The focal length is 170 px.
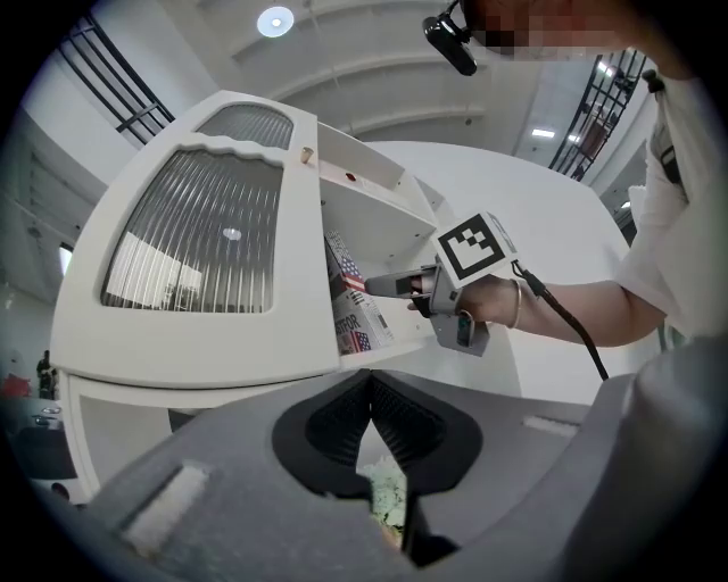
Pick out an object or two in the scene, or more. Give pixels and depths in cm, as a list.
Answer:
- book (354, 307): 32.2 cm

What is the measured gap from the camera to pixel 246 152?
7.46 inches

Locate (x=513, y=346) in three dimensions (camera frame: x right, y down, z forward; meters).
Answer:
(0.575, 0.223, 0.528)

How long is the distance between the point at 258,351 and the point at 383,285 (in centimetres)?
17.4

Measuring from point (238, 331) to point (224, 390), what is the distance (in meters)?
0.054

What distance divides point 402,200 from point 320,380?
47.6cm

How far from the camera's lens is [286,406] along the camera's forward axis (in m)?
0.063

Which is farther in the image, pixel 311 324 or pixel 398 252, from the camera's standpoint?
pixel 398 252

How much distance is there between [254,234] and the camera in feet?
0.558

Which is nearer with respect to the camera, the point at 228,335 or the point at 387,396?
the point at 387,396

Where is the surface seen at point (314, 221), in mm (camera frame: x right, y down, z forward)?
(-67, -89, 212)

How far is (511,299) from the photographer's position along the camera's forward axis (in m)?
0.162

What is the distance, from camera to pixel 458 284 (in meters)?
0.161

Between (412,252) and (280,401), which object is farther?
(412,252)

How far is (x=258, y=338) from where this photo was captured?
130 mm

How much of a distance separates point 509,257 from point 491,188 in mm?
1079

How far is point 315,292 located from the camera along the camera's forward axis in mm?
177

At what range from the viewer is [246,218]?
17.1 centimetres
